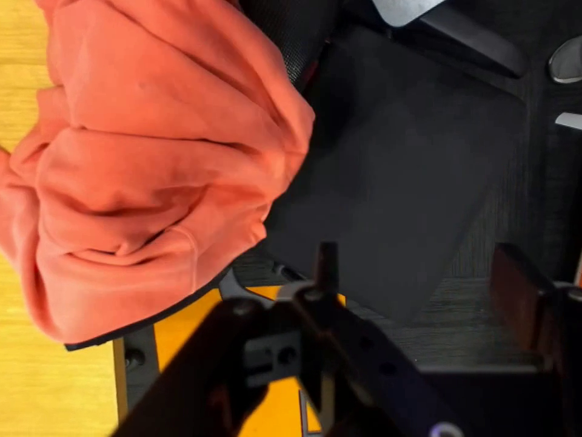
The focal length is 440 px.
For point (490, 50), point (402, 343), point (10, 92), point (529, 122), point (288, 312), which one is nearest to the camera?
point (288, 312)

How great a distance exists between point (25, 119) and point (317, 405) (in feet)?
1.912

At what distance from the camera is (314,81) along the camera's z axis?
0.808 metres

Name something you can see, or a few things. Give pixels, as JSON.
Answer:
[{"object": "shirt", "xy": [165, 139]}]

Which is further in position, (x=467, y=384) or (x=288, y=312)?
(x=288, y=312)

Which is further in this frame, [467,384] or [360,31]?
[360,31]

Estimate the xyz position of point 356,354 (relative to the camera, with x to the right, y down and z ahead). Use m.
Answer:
(0.013, 0.028, 0.090)

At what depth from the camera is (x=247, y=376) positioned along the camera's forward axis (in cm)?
11.6

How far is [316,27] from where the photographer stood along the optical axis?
0.572 metres

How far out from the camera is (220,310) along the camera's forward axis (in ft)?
0.386

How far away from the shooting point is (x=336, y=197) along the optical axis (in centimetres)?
84.3

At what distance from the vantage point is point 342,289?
876 millimetres

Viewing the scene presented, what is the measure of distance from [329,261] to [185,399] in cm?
7.0

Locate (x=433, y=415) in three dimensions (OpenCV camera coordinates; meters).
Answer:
(0.023, 0.032, 0.071)

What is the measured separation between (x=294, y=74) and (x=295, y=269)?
41.5 centimetres

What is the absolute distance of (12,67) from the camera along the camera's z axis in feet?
1.825

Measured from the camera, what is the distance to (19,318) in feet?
2.020

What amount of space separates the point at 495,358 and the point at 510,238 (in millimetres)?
411
